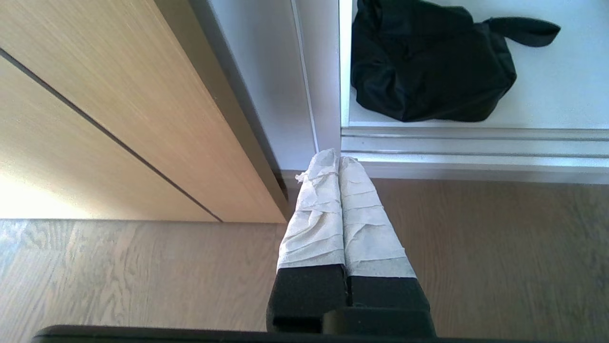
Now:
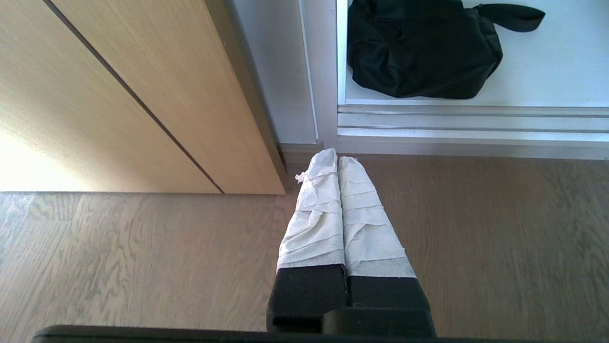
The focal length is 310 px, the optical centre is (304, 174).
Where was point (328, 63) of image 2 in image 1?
[331, 97]
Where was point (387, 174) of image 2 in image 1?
[393, 200]
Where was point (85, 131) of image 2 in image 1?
[71, 172]
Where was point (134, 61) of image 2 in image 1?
[117, 114]
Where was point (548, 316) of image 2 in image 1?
out of view
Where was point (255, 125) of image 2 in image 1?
[252, 168]
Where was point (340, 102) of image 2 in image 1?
[344, 124]
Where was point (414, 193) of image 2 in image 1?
[422, 220]
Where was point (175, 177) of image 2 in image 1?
[170, 209]
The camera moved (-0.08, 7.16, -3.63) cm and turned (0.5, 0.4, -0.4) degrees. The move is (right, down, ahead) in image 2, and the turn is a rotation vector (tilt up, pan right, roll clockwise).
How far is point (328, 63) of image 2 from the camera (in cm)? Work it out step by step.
In image 1: (331, 97)
Lens distortion: small
With the camera's turn undone = (331, 97) rotated by (-0.5, -0.4, 0.4) degrees = (329, 100)
Shift in y = 100 − 63 = 37 px
Pixels from centre = 100 − 174 = -74 px
Depth = (focal length × move down − pixels from centre × move ahead) ÷ shift = (310 × 7.16 − (-74) × (-3.63)) ÷ 37 = (2219.6 − 268.62) ÷ 37 = 1950.98 ÷ 37 = 52.7 cm
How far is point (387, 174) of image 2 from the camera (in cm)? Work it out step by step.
In image 1: (393, 200)
Lens distortion: small
With the camera's turn undone = (393, 200) rotated by (-0.5, -0.4, 0.4) degrees = (391, 203)
Shift in y = 203 − 174 = 29 px
Pixels from centre = 203 − 174 = 29 px
Depth = (focal length × move down − pixels from centre × move ahead) ÷ shift = (310 × 7.16 − 29 × (-3.63)) ÷ 29 = (2219.6 − (-105.27)) ÷ 29 = 2324.87 ÷ 29 = 80.2 cm
